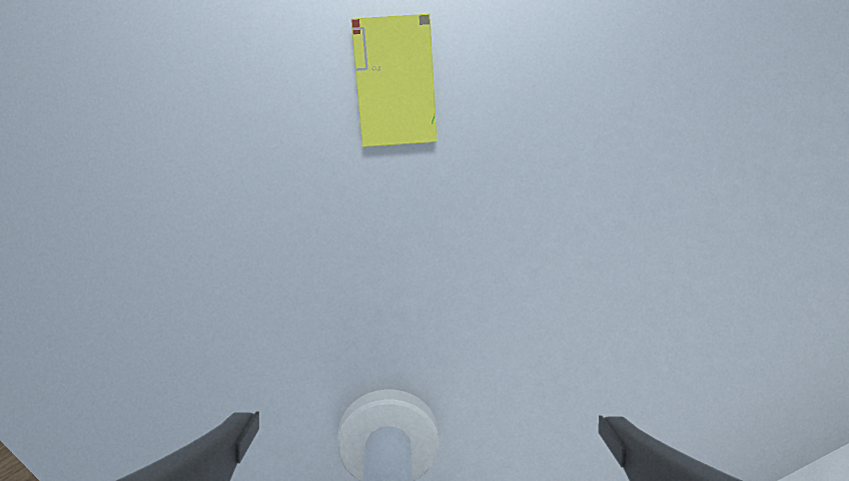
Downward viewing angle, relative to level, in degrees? Approximately 73 deg
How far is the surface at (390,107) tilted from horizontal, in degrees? Approximately 0 deg
